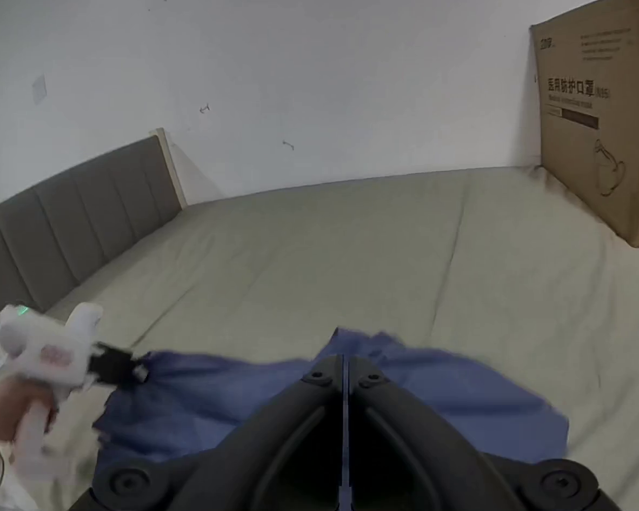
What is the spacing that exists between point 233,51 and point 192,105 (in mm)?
296

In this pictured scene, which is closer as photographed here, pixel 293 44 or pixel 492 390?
pixel 492 390

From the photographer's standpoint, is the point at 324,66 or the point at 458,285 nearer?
the point at 458,285

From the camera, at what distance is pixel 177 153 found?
1265 millimetres

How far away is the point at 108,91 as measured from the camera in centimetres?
118.7

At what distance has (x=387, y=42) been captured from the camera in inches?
32.75

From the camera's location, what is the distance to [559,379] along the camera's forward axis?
0.258 metres

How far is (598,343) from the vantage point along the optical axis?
0.271 meters

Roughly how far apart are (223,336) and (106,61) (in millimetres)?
1561

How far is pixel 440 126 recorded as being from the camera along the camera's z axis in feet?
3.058

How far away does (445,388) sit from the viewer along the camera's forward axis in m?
0.293

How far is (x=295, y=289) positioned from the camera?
54.7 cm

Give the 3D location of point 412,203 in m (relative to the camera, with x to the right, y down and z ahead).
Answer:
(0.244, -0.135, 0.772)

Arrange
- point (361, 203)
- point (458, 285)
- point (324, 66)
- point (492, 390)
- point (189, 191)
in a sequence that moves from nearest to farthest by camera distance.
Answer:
point (492, 390)
point (458, 285)
point (361, 203)
point (324, 66)
point (189, 191)

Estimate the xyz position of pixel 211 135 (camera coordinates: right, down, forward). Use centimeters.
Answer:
(-46.1, -49.2, 117.6)

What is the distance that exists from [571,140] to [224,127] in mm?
1224

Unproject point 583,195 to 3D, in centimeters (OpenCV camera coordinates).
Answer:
(67.7, -14.4, 58.6)

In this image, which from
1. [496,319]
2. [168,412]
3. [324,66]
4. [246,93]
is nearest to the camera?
[168,412]

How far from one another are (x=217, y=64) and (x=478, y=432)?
131.5cm

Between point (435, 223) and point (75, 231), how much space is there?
1087 millimetres

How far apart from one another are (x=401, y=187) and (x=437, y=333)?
620 mm

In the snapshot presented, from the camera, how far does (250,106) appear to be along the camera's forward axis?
1071 mm

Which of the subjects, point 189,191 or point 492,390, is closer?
point 492,390
